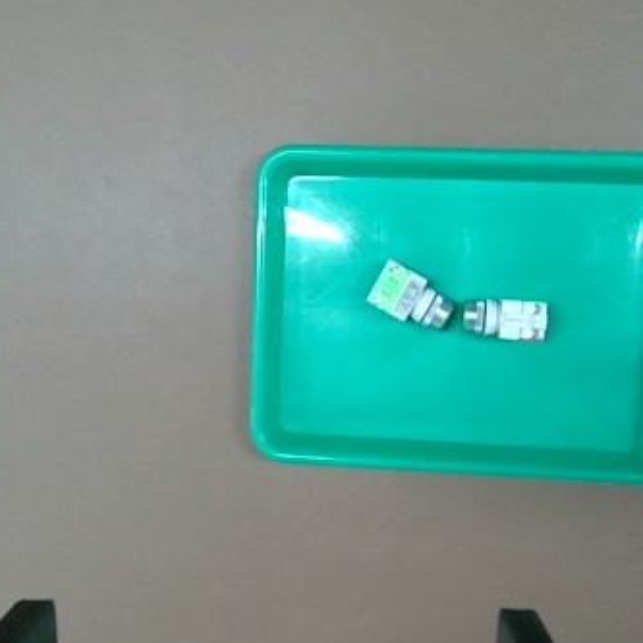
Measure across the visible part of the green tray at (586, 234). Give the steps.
Physical span ≈ 25.0 cm
Edge pixels: (468, 472), (480, 151)
Span in the image = √((480 − 468)² + (472 − 151)²) = 321 px
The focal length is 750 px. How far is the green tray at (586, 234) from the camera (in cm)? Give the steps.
Depth = focal length × physical span / span in the image = 750 × 25.0 / 321 = 58.4 cm
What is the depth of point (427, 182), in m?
0.594
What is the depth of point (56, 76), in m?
0.614
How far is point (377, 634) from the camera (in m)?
0.646
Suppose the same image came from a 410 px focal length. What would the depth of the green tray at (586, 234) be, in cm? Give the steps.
Depth = focal length × physical span / span in the image = 410 × 25.0 / 321 = 31.9 cm
